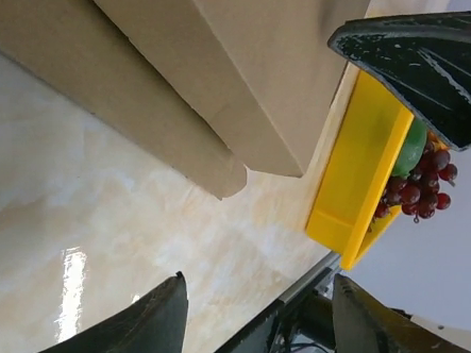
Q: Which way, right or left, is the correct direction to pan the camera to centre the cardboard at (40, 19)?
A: left
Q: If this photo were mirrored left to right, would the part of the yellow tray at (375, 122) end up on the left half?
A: yes
